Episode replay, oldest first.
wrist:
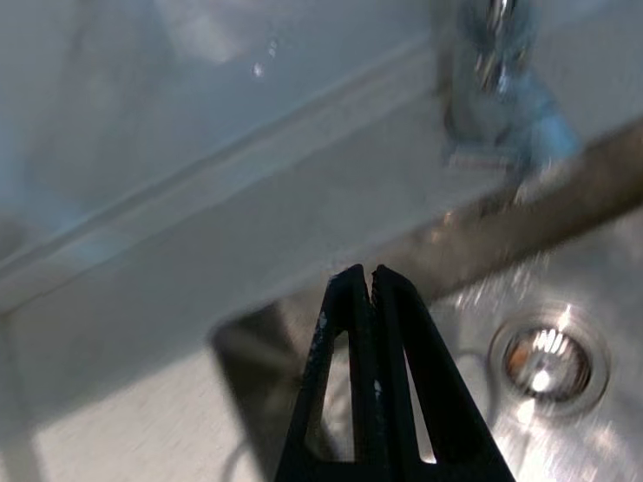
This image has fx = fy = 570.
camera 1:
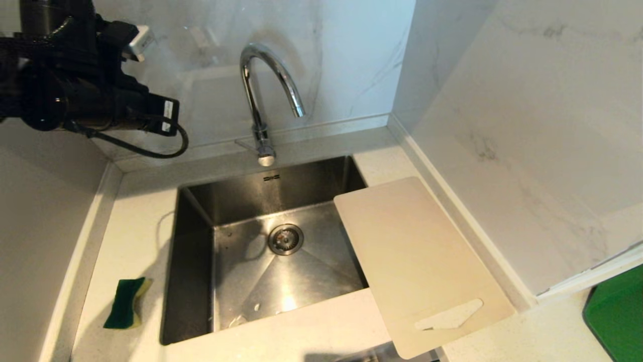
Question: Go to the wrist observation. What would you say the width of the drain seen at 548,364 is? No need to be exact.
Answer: ~0.11 m.

